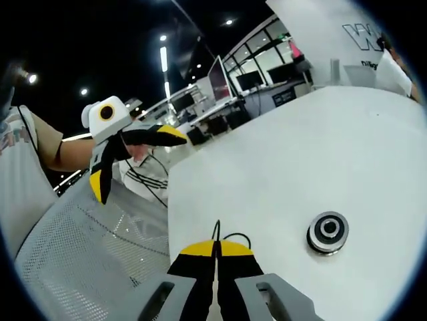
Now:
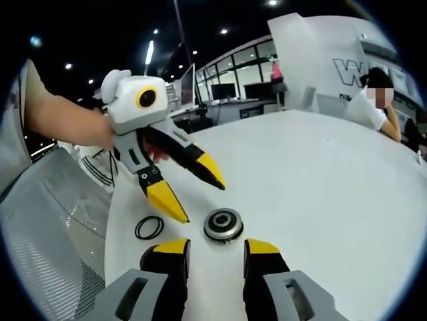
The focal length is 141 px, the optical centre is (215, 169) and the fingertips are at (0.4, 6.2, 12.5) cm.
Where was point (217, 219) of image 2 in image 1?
[325, 226]
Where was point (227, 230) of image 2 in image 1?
[335, 241]
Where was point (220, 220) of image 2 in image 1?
[328, 228]
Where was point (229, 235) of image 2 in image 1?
[335, 248]
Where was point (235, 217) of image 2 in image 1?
[343, 225]
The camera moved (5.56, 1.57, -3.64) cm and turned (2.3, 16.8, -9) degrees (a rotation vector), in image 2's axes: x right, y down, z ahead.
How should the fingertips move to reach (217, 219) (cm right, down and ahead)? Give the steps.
Match in image 1: (325, 226)
Lens distortion: too large to triangulate
Estimated depth ≈ 14.9 cm
Right of the camera ≈ 0.3 cm
Down from the camera ≈ 5.5 cm
Offset = (right, down, depth) − fingertips = (0.3, 5.5, 14.9) − (0.4, 6.2, 12.5) = (-0.1, -0.7, 2.4) cm
Between the fingers? no
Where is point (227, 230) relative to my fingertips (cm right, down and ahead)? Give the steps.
Match in image 1: (335, 241)
Lens distortion: too large to triangulate
Estimated depth ≈ 13.6 cm
Right of the camera ≈ 1.3 cm
Down from the camera ≈ 6.2 cm
Offset = (right, down, depth) − fingertips = (1.3, 6.2, 13.6) − (0.4, 6.2, 12.5) = (0.9, 0.0, 1.1) cm
Between the fingers? maybe
